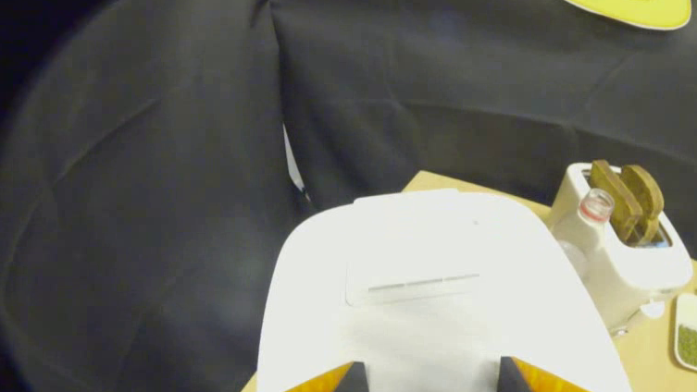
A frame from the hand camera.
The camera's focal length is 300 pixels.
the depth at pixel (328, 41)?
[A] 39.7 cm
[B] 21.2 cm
A
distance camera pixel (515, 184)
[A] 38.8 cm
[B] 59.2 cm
A
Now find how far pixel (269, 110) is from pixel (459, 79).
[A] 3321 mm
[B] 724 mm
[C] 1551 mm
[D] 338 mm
D
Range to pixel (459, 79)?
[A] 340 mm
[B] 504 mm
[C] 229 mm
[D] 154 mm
A
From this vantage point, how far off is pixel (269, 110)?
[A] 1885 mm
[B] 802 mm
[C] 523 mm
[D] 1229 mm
C
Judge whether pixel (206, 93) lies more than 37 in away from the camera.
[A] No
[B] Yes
A
